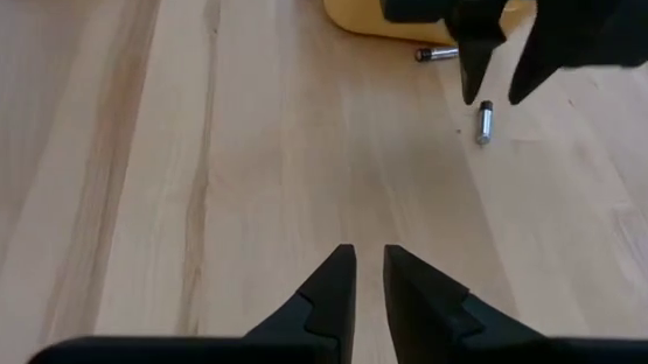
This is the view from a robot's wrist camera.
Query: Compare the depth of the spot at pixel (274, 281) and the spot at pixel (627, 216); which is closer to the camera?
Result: the spot at pixel (274, 281)
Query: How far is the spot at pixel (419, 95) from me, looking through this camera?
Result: approx. 11.7 in
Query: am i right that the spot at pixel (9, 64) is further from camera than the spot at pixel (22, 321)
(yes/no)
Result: yes
